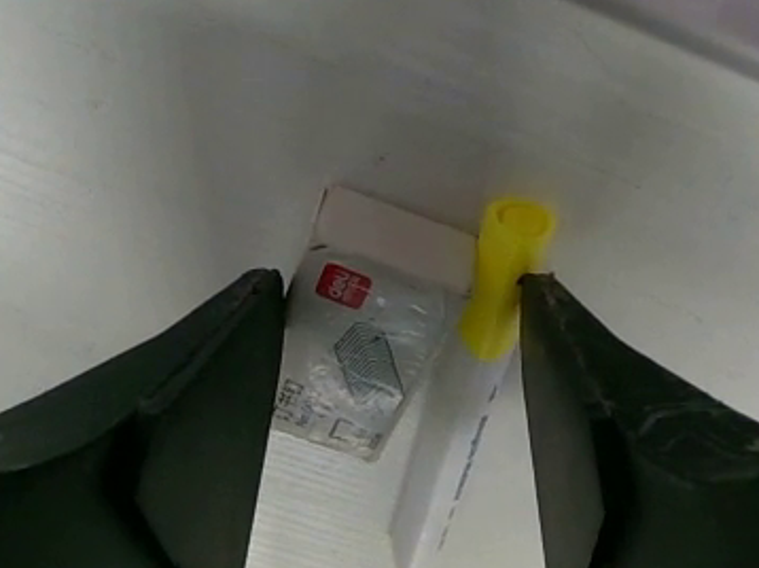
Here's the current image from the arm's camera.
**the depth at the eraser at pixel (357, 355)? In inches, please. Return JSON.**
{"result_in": 6.0}

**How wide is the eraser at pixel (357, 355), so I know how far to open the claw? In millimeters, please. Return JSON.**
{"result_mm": 29}

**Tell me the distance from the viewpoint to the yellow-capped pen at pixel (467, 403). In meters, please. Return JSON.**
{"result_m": 0.171}

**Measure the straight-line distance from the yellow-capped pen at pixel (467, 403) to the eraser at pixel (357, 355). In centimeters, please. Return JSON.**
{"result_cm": 3.2}

